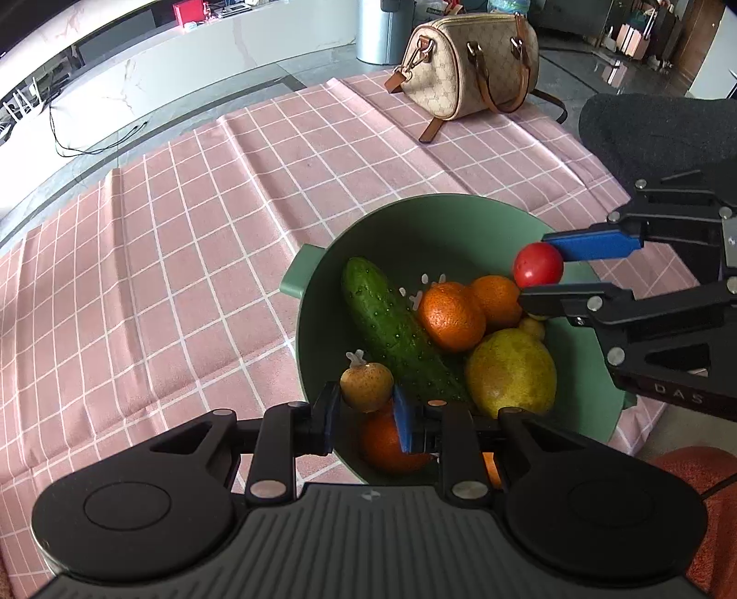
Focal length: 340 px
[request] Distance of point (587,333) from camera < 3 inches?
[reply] No
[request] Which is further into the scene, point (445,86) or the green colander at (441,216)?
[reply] Point (445,86)
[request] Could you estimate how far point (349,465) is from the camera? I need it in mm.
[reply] Approx. 139 millimetres
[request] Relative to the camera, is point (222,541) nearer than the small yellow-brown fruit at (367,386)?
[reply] Yes
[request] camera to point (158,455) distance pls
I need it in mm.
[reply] Approx. 64 millimetres
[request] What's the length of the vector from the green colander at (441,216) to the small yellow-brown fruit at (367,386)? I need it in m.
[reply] Approx. 0.131 metres
